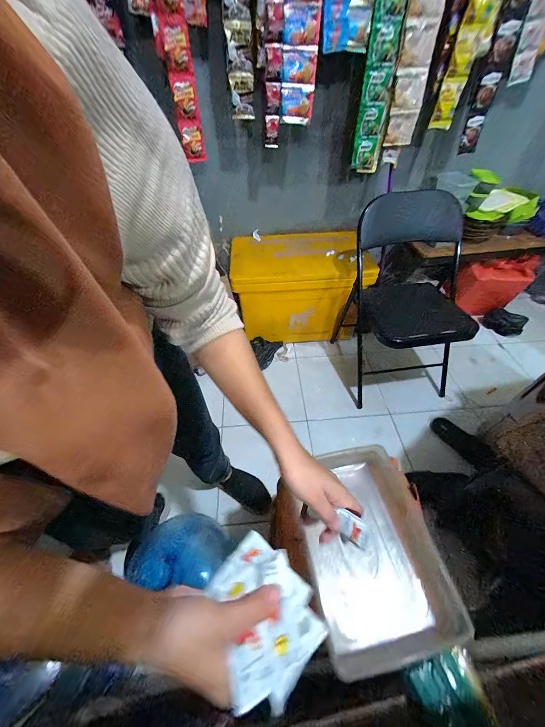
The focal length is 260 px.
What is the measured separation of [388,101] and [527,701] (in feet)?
5.162

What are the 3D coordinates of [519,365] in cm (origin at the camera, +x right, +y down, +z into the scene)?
(133.9, 1.2, 142.2)

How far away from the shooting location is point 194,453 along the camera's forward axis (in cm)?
76.7

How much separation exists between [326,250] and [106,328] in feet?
4.582

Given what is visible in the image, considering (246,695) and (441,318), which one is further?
(441,318)

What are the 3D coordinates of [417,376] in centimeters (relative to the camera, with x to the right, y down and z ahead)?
(77.2, 7.1, 140.2)

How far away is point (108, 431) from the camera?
0.882ft

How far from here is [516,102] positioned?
3.778ft

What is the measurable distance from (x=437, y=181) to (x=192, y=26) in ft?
3.836

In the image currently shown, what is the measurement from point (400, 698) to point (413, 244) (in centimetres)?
160.1

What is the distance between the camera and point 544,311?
172.3 cm

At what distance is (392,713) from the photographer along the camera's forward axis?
0.398 meters

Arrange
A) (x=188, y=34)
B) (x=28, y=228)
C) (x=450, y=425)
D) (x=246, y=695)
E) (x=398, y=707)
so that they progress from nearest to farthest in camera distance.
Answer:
1. (x=28, y=228)
2. (x=246, y=695)
3. (x=398, y=707)
4. (x=188, y=34)
5. (x=450, y=425)

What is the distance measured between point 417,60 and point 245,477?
1665 millimetres

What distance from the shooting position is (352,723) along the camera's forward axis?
39.8 cm

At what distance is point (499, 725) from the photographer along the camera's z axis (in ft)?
1.191

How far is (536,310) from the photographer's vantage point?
68.90 inches

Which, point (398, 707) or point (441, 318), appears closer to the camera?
point (398, 707)

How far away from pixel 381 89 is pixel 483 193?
0.689 meters

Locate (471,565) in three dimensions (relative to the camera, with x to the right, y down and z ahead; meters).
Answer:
(0.654, 0.663, 0.861)

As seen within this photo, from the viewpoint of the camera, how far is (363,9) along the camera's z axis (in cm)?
86.1

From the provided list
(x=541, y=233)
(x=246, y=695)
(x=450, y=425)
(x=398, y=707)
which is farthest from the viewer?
(x=541, y=233)

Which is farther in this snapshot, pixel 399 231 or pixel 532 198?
pixel 532 198
